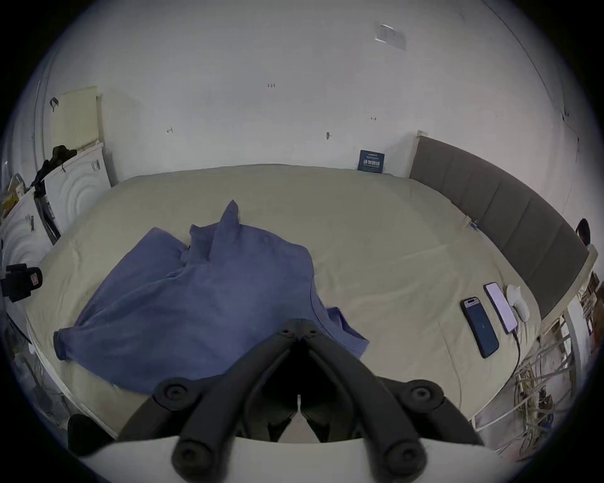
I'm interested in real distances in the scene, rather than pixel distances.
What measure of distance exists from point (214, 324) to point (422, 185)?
1113 millimetres

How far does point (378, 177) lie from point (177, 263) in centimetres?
100.7

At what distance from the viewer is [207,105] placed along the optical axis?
72.9cm

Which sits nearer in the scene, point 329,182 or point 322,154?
point 329,182

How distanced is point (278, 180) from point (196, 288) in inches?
23.18

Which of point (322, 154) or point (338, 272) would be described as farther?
point (322, 154)

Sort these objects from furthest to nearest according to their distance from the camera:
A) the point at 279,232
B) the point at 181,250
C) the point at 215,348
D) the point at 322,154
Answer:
the point at 322,154 > the point at 279,232 > the point at 181,250 > the point at 215,348

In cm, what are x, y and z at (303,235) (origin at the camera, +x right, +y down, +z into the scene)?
(0.3, -1.6, 42.7)

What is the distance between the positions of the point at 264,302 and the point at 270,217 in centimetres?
27.2

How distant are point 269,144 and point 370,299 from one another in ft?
3.204

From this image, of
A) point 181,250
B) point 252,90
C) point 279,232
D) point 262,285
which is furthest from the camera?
point 252,90

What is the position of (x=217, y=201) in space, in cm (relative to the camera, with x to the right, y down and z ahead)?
(-28.4, -13.6, 54.6)

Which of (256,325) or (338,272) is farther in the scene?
(338,272)

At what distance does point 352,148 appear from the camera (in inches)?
38.87

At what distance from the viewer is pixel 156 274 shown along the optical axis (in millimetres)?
264

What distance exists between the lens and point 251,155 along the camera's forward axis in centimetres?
95.9

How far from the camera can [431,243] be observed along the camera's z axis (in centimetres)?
43.4

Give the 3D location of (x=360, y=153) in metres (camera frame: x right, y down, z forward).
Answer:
(0.372, -0.562, 1.005)

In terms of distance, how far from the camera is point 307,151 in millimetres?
981

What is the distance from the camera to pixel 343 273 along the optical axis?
1.131 ft

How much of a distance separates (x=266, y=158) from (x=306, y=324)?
3.479ft

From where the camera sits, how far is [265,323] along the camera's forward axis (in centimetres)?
23.7

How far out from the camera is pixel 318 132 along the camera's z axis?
0.913 m
